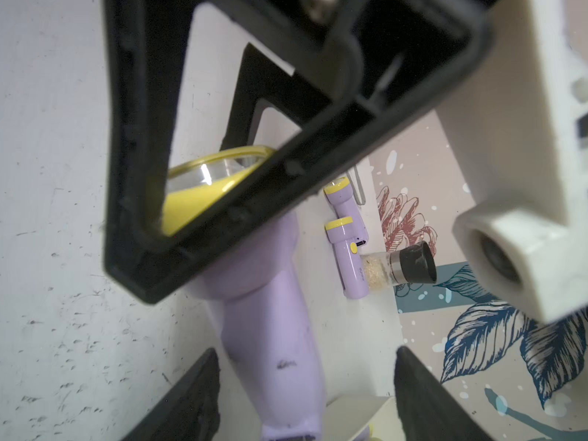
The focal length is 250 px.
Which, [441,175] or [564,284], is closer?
[564,284]

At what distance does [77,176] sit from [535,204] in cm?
25.2

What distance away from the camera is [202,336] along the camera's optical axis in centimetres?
22.0

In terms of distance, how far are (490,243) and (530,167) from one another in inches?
0.94

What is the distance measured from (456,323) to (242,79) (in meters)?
0.610

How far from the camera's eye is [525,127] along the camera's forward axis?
58mm

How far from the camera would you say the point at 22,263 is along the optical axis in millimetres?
156

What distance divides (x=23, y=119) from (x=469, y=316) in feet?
2.248

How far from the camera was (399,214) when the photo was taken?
0.634 metres

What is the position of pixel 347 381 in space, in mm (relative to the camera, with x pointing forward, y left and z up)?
(351, -77, -214)

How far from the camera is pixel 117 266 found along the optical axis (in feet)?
0.187

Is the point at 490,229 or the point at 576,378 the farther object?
the point at 576,378

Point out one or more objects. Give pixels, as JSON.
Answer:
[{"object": "lilac flashlight", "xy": [274, 343]}]

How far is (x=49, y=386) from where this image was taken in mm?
151

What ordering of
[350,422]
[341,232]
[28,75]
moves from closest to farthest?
[28,75], [350,422], [341,232]

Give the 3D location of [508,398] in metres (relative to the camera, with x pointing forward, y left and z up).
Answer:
(0.440, -0.401, -0.310)

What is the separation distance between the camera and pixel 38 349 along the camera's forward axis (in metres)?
0.152

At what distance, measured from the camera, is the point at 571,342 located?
40.0 cm
